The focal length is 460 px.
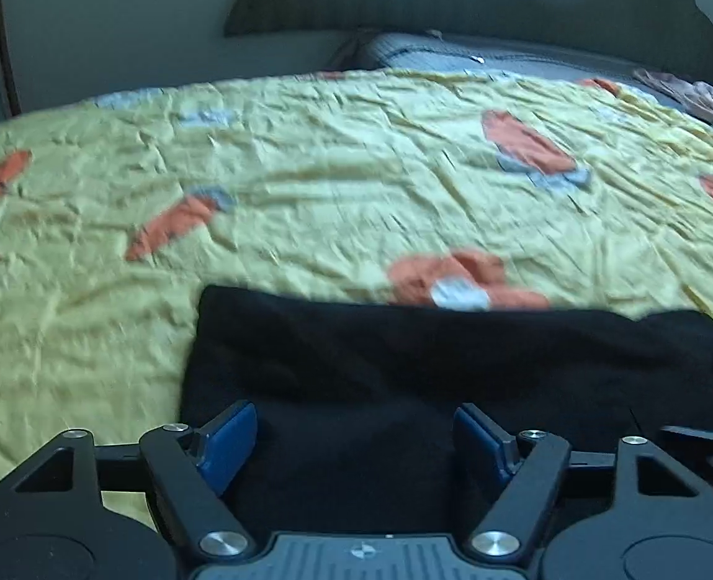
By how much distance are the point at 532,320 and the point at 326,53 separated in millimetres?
1308

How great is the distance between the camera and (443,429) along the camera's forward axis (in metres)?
0.156

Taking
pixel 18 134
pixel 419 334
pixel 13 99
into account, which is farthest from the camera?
pixel 13 99

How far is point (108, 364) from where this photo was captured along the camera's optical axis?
21.4 cm

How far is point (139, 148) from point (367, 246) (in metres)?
0.287

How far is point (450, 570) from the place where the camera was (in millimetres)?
56

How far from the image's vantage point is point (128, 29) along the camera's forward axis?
3.589 ft

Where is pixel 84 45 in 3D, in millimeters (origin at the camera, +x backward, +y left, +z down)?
(-1081, 820, -741)

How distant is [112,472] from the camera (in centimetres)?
8.5

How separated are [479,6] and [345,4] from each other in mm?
421

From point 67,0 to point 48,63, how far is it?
8.28 inches

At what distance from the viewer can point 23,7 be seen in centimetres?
93.4

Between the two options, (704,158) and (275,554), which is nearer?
(275,554)

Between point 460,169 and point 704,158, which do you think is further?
point 704,158

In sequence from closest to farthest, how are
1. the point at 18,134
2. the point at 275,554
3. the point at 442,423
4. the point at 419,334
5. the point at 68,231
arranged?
the point at 275,554 < the point at 442,423 < the point at 419,334 < the point at 68,231 < the point at 18,134

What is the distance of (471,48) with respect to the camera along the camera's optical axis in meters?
1.129

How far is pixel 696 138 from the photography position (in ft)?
1.742

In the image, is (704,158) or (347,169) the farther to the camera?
(704,158)

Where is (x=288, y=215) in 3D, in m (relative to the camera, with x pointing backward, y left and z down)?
(-0.328, 0.049, -0.054)

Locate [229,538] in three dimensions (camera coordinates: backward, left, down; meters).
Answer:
(-0.061, 0.020, 0.038)

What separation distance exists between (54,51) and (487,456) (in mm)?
1558

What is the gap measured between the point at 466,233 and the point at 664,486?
0.254 meters

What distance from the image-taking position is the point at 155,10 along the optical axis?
3.546 ft
